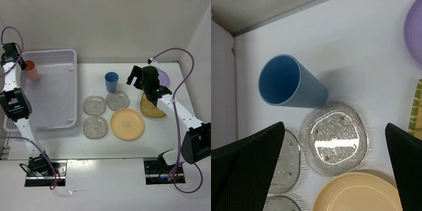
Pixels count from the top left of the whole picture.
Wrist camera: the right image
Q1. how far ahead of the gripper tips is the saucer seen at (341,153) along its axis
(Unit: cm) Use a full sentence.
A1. Moving straight along its axis, the tool tip reaches the level of the saucer seen at (341,153) after 6.7cm.

